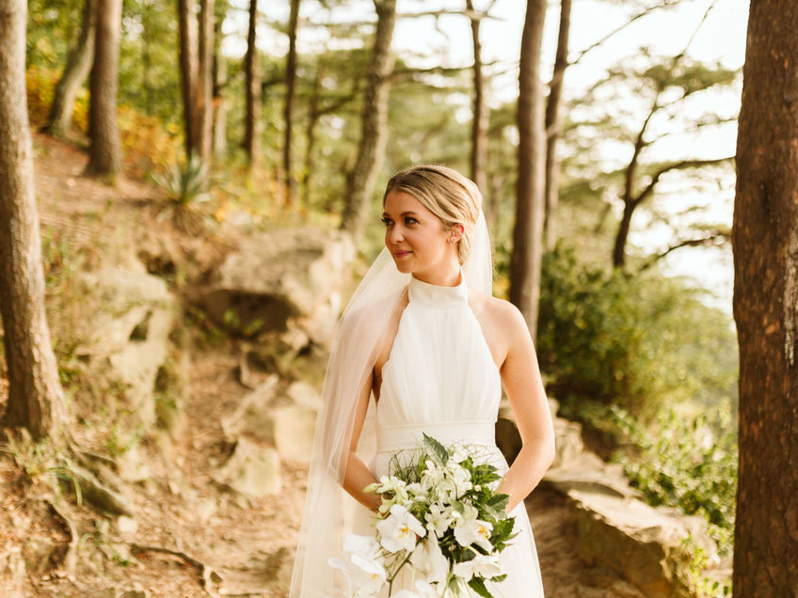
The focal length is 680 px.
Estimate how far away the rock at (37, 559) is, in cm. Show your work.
Edge pixels: (37, 536), (37, 577)
Physical span ≈ 28.9 cm
Span in the image = 577 - 536 = 41 px
Distance from the camera = focal length × physical span / span in the image = 680 × 28.9 / 41 = 479.3 cm
